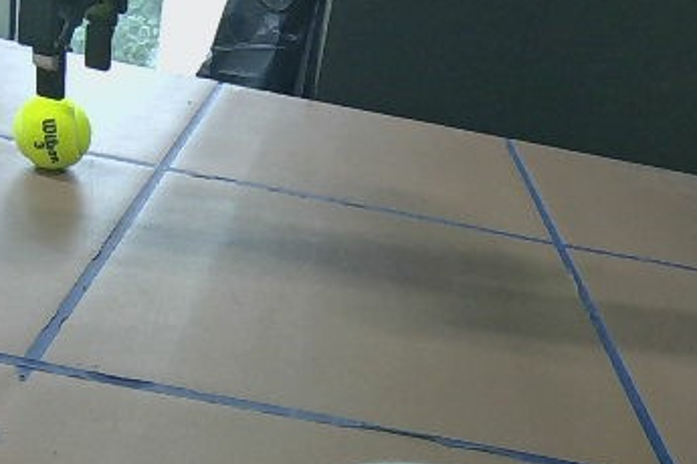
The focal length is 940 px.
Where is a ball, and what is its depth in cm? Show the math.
Location: (53, 128)
Edge pixels: (15, 134), (89, 134)
Apparent span = 89 − 15 = 74 px
Real span ≈ 6.5 cm
Depth = focal length × real span / apparent span = 940 × 6.5 / 74 = 82.6 cm
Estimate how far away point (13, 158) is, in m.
0.869
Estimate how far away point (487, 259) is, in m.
0.863
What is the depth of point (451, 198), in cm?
100.7
